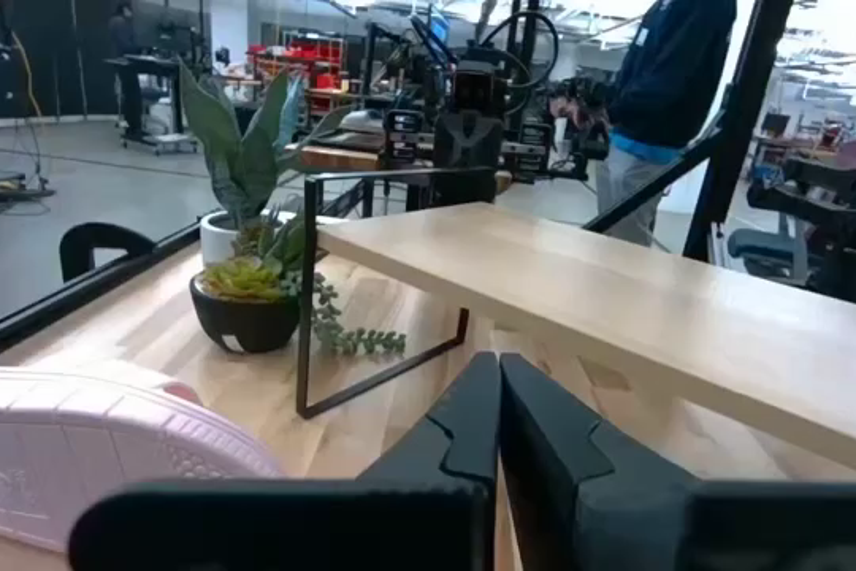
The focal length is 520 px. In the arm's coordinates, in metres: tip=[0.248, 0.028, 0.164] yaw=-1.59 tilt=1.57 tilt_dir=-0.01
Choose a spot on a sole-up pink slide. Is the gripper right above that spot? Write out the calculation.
Sole-up pink slide: at (61, 435)
Going straight down, the gripper lands at: (479, 542)
Error right in the image ≈ -0.183 m
Error up in the image ≈ 0.098 m
Image right, in the arm's axes = (cos(yaw), sin(yaw)) = (cos(-1.59), sin(-1.59)) = (-0.019, -1.000)
Image up, in the arm's axes = (-sin(yaw), cos(yaw)) = (1.000, -0.019)
Move = error right × image right + error up × image up = -0.183 × (-0.019, -1.000) + 0.098 × (1.000, -0.019) = (0.101, 0.181) m
Goal = tip + move = (0.248, 0.028) + (0.101, 0.181) = (0.349, 0.209) m
Distance to move = √(0.101² + 0.181²) = 0.207 m
Lined up (within 0.02 m)? 0.207 ≥ 0.02, so no
